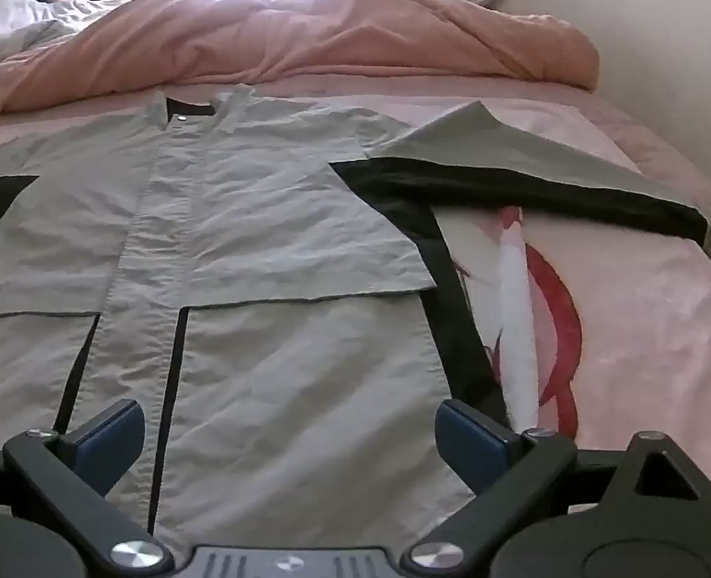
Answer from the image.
So how far away from us is the spot at (221, 113) in this picture, in m? Tell me briefly. -> Approximately 0.696 meters.
Camera-to-spot at (226, 61) range, in m? Tell me briefly. -> Around 0.938 meters.
In this picture, how far from the camera is the spot at (701, 86), in m? Answer in a sentence. -> I'd say 1.261 meters.
What's the depth to the spot at (147, 256), in m? Tell me briefly. -> Approximately 0.434 meters.
For the spot at (189, 52) and the spot at (261, 364), how much farther from the camera is the first, in m? Tell me briefly. -> Approximately 0.566 meters.
